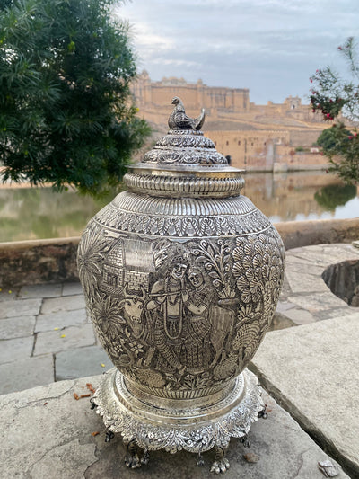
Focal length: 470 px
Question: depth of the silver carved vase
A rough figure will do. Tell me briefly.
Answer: Measured from the camera, the silver carved vase is 21 inches away.

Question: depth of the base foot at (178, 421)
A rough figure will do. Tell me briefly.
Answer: Measured from the camera, the base foot at (178, 421) is 25 inches away.

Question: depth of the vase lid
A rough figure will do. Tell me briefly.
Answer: Measured from the camera, the vase lid is 23 inches away.

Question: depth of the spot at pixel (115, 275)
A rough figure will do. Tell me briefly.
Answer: Measured from the camera, the spot at pixel (115, 275) is 22 inches away.

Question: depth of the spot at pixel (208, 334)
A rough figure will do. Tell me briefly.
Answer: Measured from the camera, the spot at pixel (208, 334) is 22 inches away.

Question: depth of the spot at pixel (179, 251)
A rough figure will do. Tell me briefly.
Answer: Measured from the camera, the spot at pixel (179, 251) is 22 inches away.

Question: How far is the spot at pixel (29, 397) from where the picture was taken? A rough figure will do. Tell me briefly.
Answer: The camera sees the spot at pixel (29, 397) at a depth of 29 inches.

